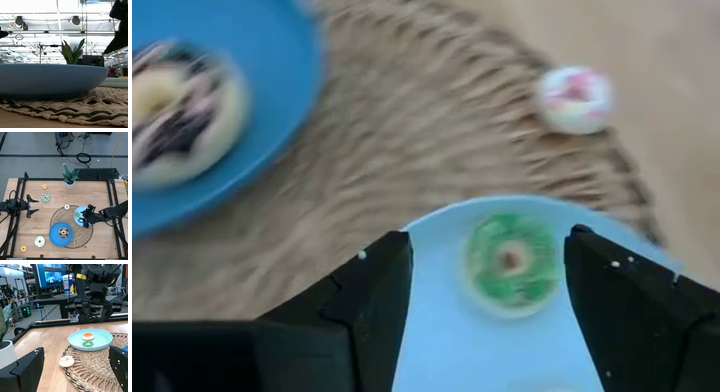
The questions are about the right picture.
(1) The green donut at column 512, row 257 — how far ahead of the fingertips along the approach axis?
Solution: ~6cm.
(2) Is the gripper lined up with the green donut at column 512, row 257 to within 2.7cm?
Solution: No.
